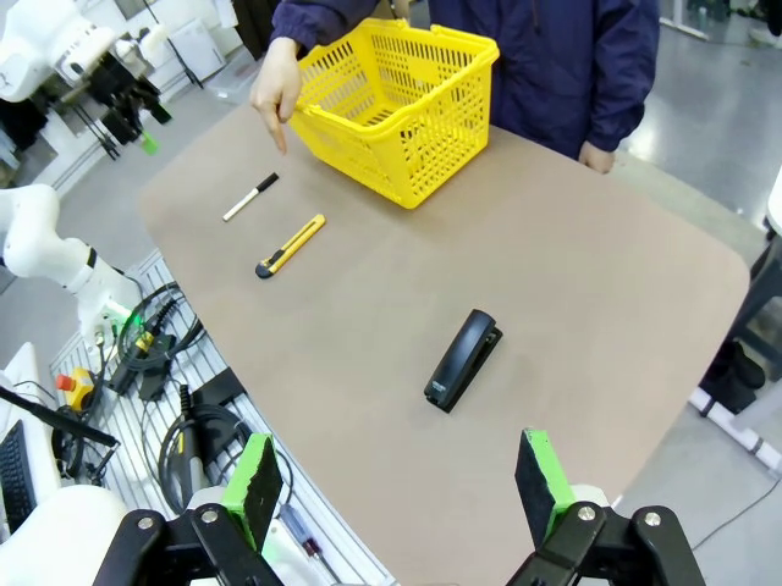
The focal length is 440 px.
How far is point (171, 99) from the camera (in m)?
3.801
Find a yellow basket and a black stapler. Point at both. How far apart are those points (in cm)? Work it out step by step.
Yellow basket: pixel (428, 73), depth ≈ 69.1 cm
Black stapler: pixel (479, 336), depth ≈ 48.3 cm
Offset across the image ≈ 43.3 cm
Depth offset = 69.1 - 48.3 = 20.8 cm
Straight-line distance = √(offset across the image² + depth offset²) = √(43.3² + 20.8²) = 48.0 cm
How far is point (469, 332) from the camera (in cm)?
48.7
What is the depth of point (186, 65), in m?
3.694
